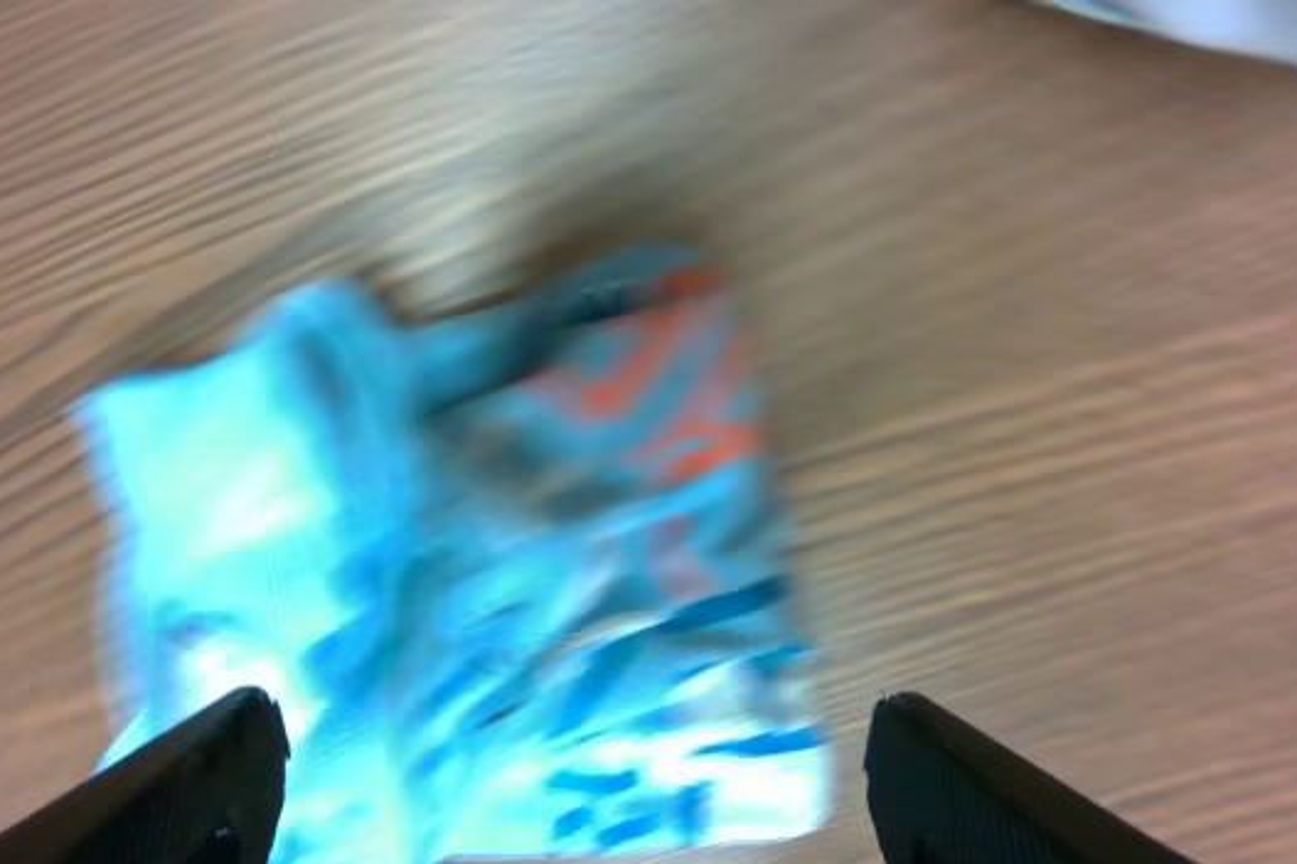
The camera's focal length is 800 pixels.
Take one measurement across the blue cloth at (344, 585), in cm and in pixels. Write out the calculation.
True size: about 23.2 cm
Endpoints: (108, 615), (782, 532)
Size in the image = sqrt((782 - 108)^2 + (615 - 532)^2) = 679 px
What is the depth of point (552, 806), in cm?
25.8
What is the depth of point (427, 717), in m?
0.245
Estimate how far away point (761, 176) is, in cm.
22.6
